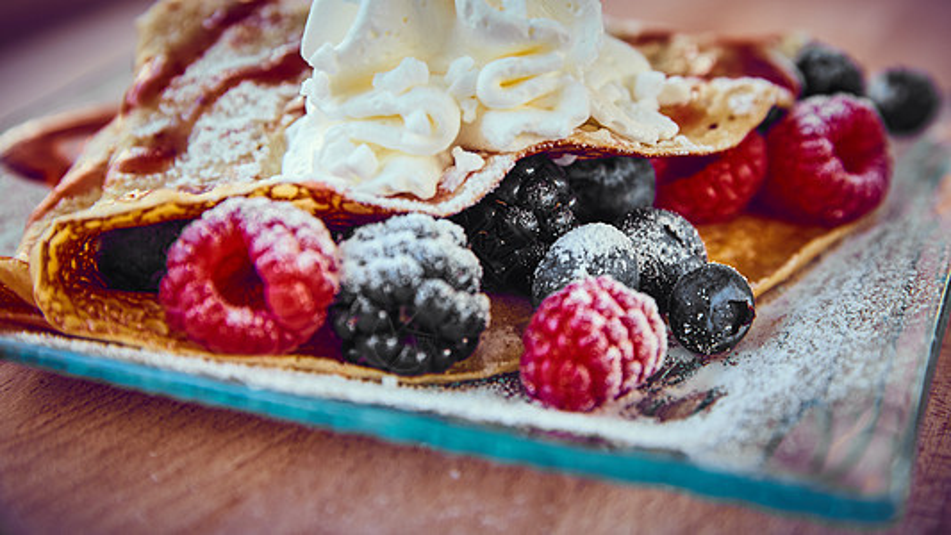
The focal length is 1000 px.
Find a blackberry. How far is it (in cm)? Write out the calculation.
Position in the image: (409, 296)
Opposite edges: (407, 373), (413, 214)
Size in pixels = √((413 - 407)² + (373 - 214)²) = 159 px
True size ≈ 2.0 cm
Depth = focal length · true size / size in pixels = 1000 · 2.0 / 159 = 12.6 cm
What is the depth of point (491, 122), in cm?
14.2
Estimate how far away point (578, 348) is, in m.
0.121
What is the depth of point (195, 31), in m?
0.178
